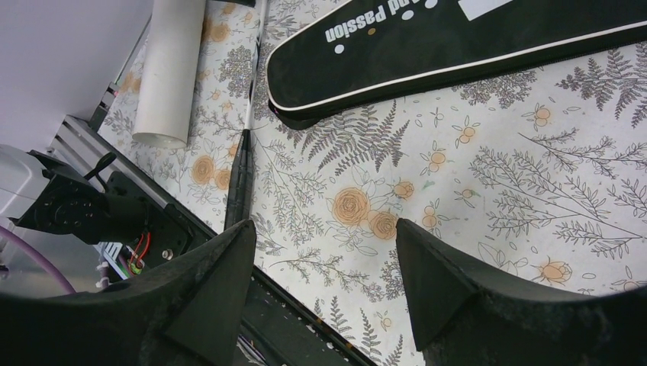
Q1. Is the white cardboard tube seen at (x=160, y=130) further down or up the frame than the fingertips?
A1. up

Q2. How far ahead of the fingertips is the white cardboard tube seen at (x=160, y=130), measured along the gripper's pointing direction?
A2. 0.232 m

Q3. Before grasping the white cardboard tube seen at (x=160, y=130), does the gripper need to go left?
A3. yes

